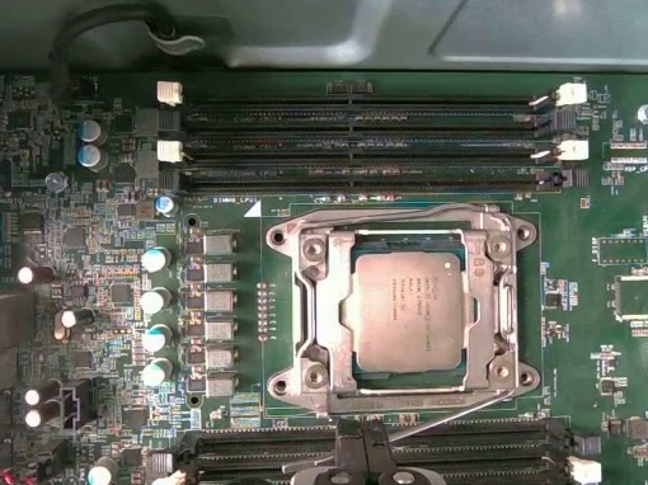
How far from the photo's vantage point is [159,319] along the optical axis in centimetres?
18.7

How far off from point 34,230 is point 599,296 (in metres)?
0.22

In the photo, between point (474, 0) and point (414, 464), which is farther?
point (414, 464)

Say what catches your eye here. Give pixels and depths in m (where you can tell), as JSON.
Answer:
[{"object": "thin wire locking lever", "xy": [455, 418]}, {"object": "green motherboard", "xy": [75, 178], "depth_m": 0.186}, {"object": "cpu cover", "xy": [304, 330], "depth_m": 0.186}]

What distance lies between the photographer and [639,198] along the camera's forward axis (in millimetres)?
196

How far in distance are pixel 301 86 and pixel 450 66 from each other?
58 millimetres

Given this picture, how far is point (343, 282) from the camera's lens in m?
0.18

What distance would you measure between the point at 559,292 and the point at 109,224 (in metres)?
0.17

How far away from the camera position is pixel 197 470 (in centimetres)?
18.0

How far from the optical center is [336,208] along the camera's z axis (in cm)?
19.0

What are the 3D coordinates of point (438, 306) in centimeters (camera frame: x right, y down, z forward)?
(4.2, 2.3, 18.3)

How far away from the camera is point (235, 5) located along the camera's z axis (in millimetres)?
151

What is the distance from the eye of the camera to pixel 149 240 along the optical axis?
0.613ft

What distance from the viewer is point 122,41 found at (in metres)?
0.17

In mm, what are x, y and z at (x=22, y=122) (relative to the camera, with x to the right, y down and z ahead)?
(-112, -45, 185)

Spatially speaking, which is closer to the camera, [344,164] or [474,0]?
[474,0]
